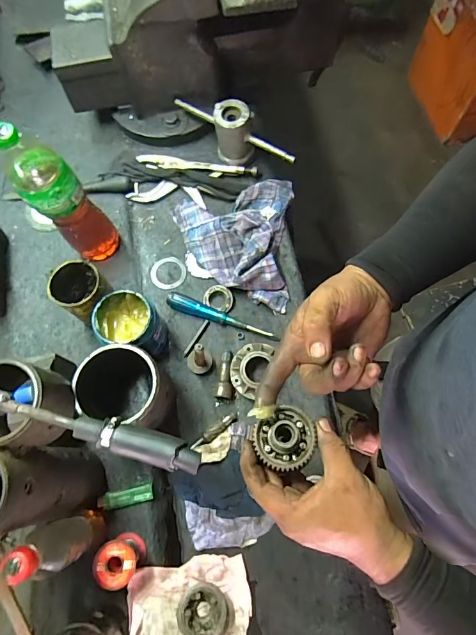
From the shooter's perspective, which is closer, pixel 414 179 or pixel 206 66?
pixel 206 66

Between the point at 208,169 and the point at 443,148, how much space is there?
1412mm

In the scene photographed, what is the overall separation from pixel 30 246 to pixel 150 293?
0.848 feet

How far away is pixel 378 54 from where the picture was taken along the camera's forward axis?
188.1 centimetres

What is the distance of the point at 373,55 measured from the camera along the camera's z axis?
1875 millimetres

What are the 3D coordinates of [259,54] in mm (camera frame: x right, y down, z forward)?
(41, -492, 701)

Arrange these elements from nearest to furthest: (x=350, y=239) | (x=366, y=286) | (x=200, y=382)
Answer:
(x=366, y=286), (x=200, y=382), (x=350, y=239)

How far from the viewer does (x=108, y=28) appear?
647 mm

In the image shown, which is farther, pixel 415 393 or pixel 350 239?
pixel 350 239

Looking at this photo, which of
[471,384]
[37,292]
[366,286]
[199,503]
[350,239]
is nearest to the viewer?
[471,384]

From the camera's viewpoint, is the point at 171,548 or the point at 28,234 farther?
the point at 28,234

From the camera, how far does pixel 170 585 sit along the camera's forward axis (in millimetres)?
528

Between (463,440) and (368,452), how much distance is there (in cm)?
102.6

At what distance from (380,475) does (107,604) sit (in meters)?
0.470

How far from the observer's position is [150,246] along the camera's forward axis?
2.342 feet

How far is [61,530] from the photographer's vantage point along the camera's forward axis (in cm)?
48.3

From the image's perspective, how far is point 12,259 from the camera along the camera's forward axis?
729mm

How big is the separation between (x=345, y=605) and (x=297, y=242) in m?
1.279

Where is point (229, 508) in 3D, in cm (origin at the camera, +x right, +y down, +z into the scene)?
(-1.2, 27.9, 56.0)

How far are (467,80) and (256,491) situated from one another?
1.736m

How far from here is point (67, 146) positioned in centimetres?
80.8

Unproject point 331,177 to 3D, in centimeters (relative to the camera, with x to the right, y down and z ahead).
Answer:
(40.6, -61.0, 162.5)

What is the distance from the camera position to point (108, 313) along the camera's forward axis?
594 millimetres
